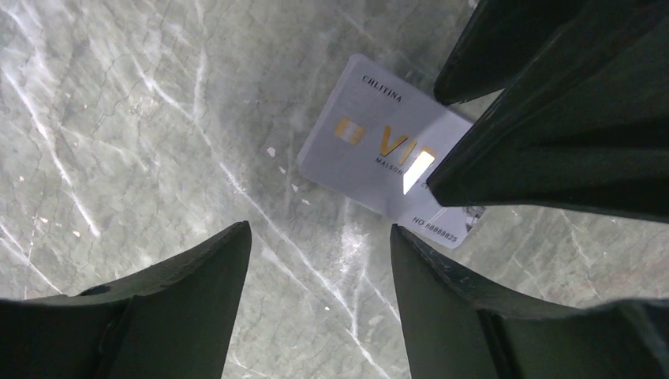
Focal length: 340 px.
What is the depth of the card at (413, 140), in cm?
15.8
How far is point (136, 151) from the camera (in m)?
0.16
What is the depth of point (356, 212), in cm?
17.0
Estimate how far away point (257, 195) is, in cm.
16.6
